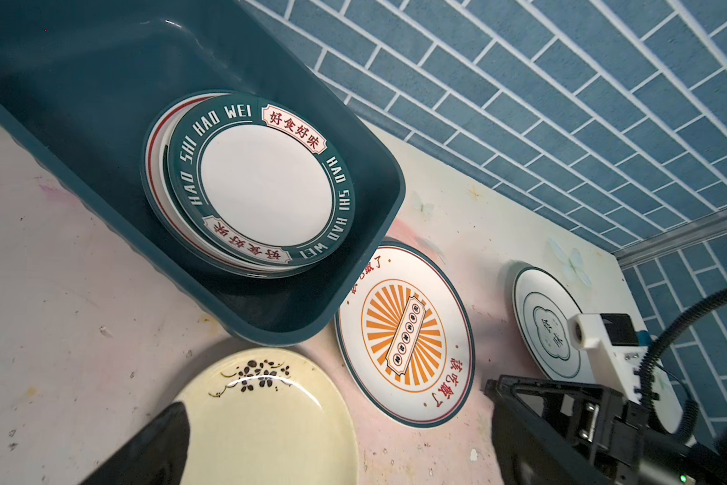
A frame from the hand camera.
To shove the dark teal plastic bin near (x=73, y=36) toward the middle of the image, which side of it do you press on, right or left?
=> left
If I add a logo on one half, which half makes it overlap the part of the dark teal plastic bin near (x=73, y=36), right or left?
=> left
